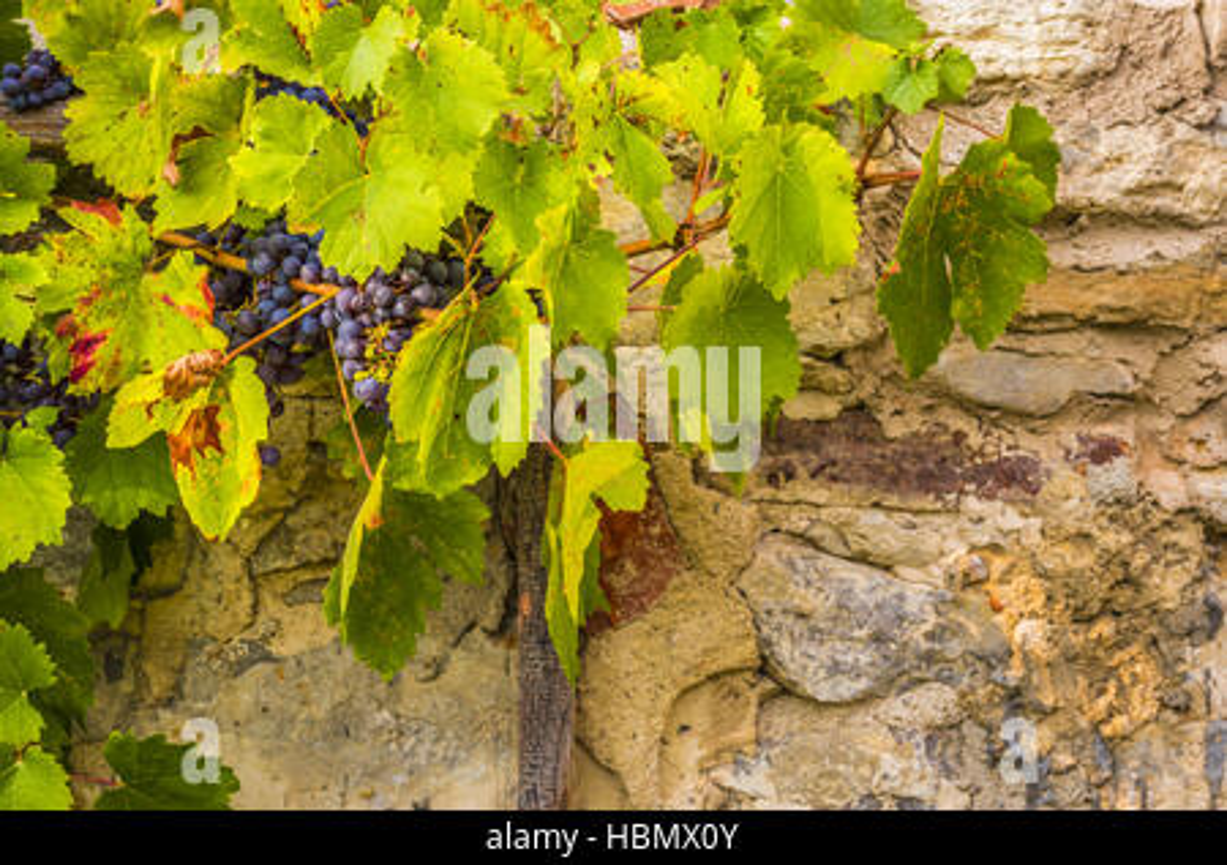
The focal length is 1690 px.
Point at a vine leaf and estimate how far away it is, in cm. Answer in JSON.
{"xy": [963, 252], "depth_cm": 102.9}
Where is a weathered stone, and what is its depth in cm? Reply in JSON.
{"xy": [849, 626], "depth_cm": 122.0}
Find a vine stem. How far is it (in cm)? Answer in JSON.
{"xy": [350, 410], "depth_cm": 110.7}
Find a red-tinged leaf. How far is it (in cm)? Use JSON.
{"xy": [124, 301], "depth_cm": 106.0}
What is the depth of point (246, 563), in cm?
127.2
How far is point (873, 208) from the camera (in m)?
1.217
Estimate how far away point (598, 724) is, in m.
1.253
